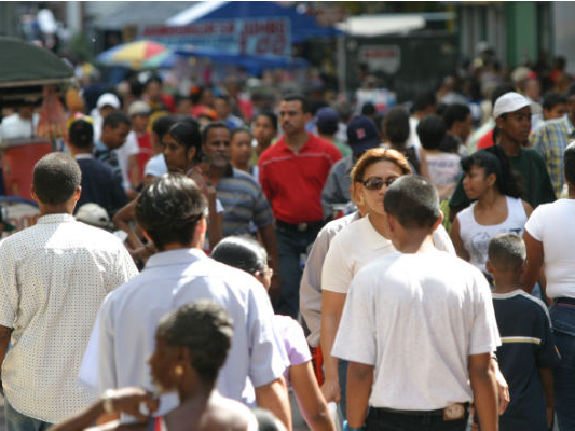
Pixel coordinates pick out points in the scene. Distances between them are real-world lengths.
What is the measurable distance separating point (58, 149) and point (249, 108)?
25.4 meters

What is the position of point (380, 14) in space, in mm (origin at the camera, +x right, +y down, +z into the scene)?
(2882, -6250, 65483)

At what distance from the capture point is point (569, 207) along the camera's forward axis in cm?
1144

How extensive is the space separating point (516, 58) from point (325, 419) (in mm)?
45934

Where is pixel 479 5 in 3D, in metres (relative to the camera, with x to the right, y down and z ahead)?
(5.53, -6.05, 60.72)

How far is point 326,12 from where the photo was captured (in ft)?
175

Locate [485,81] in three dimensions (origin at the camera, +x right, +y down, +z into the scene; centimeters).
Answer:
(404, -273, 4285)

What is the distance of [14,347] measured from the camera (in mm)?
9406

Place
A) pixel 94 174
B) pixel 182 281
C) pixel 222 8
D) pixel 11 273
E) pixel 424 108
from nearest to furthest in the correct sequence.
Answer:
pixel 182 281 → pixel 11 273 → pixel 94 174 → pixel 424 108 → pixel 222 8

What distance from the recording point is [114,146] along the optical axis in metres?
20.6

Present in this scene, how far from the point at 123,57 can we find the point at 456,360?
40789 millimetres

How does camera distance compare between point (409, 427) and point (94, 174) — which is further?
point (94, 174)

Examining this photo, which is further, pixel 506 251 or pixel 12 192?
pixel 12 192

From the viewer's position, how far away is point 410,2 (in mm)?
67414

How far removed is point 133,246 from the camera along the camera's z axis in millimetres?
14515

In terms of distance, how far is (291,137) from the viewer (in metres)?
18.9

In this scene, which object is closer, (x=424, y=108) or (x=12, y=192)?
(x=12, y=192)

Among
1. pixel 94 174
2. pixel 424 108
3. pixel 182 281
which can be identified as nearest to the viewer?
pixel 182 281

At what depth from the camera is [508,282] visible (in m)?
11.6

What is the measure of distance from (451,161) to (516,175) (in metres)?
4.14

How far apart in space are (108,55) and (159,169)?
115 ft

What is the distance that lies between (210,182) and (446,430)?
7.44 m

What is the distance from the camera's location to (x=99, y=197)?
16.9m
